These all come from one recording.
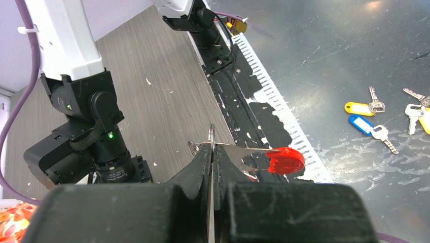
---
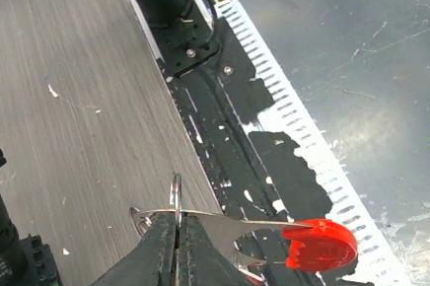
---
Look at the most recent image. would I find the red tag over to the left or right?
Right

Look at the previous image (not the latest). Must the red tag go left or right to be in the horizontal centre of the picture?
Left

